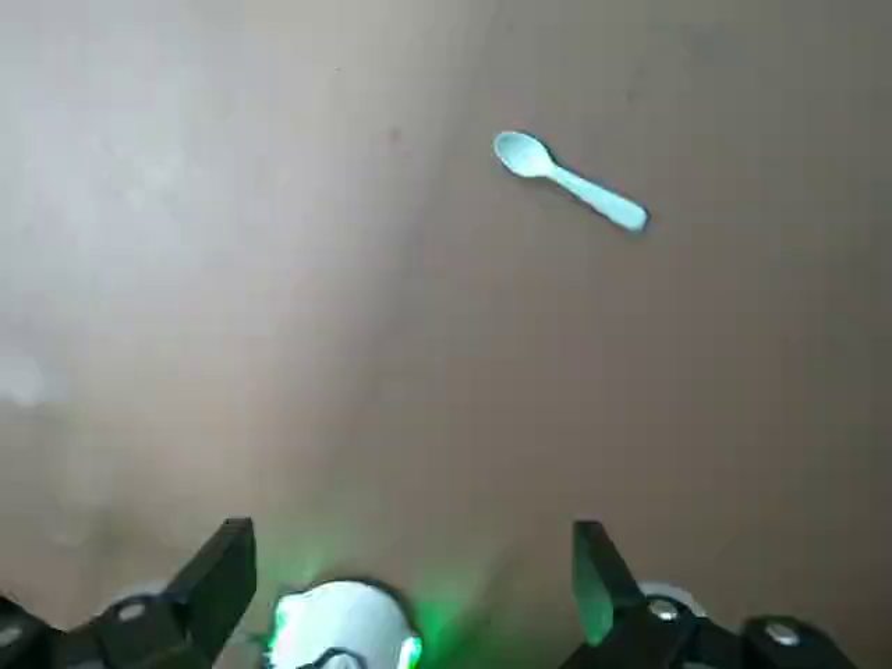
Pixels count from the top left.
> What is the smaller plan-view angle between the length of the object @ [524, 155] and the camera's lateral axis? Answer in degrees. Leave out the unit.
30
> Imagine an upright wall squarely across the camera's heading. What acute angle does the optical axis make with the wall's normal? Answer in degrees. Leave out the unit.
71
